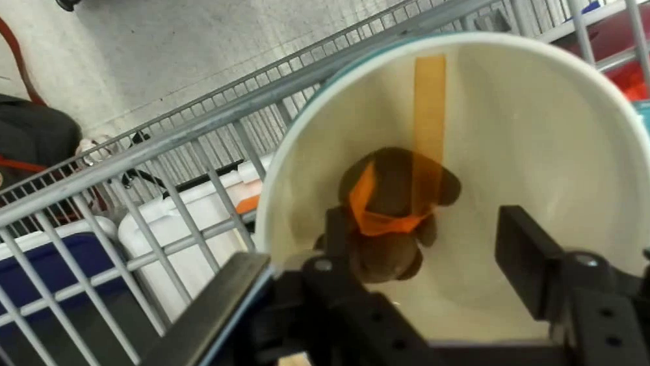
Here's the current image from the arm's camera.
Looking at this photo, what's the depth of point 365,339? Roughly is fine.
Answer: 9 cm.
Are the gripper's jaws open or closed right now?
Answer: Open
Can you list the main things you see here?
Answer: A brown plush toy, a cream round container, a metal wire cart, white containers and black gripper jaws
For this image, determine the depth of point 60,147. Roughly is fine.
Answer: 95 cm.
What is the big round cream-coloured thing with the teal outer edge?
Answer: A bowl or tub
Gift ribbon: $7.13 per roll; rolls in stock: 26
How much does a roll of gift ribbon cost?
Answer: A roll of gift ribbon costs $7.13.
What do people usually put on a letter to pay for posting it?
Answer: A postage stamp
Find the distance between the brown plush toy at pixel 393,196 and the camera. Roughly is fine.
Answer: 19 cm.
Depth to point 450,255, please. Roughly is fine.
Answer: 20 cm.
